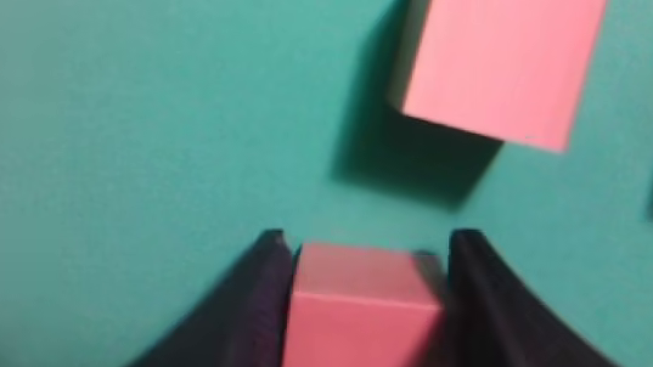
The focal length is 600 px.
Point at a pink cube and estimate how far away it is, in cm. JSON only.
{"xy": [364, 331], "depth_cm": 9.5}
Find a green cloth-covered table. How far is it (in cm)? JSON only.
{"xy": [164, 46], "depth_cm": 11.5}
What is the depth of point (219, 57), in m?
0.12
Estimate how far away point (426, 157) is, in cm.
12.2
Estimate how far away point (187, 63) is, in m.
0.12
